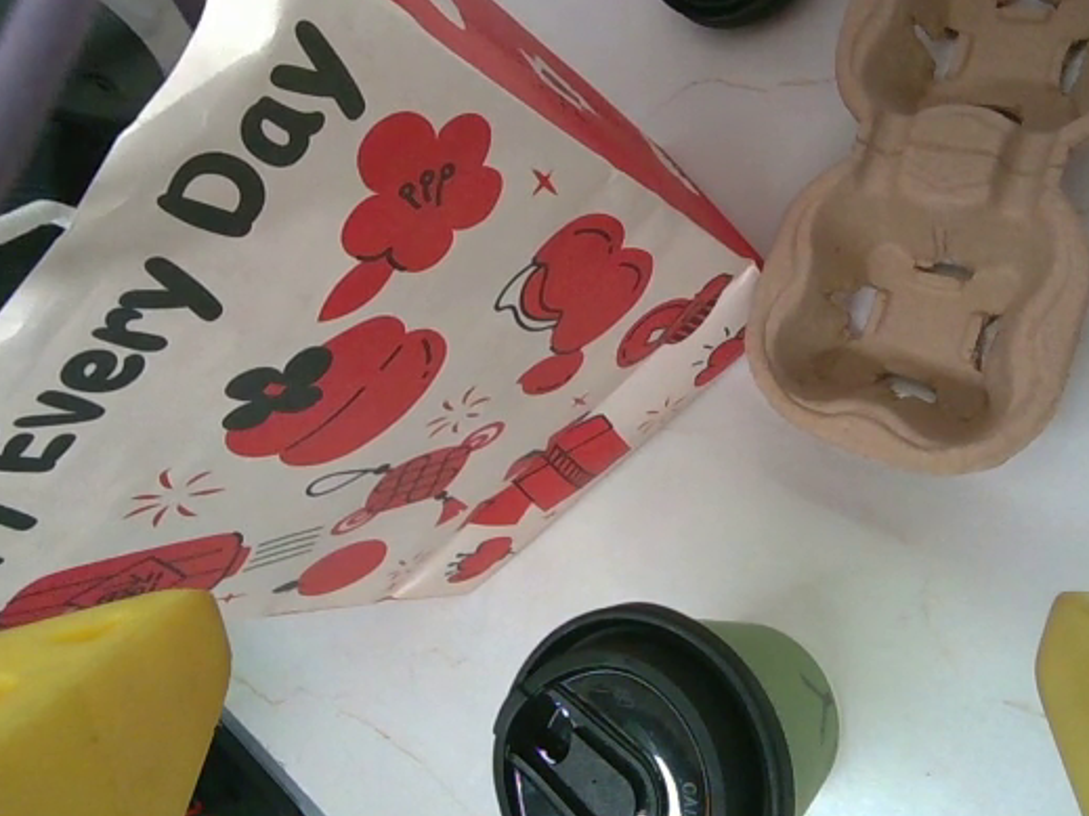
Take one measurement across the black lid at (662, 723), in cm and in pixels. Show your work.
Real span ≈ 7.6 cm
Edge pixels: (498, 723), (777, 723)
Span in the image = 777 - 498 = 279 px
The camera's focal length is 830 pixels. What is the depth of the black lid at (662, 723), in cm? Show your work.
Distance = focal length × real span / span in the image = 830 × 7.6 / 279 = 22.6 cm
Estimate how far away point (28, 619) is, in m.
0.211
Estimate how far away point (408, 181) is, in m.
0.173
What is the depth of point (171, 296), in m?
0.156
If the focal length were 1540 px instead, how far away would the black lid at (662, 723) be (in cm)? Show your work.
Distance = focal length × real span / span in the image = 1540 × 7.6 / 279 = 41.9 cm
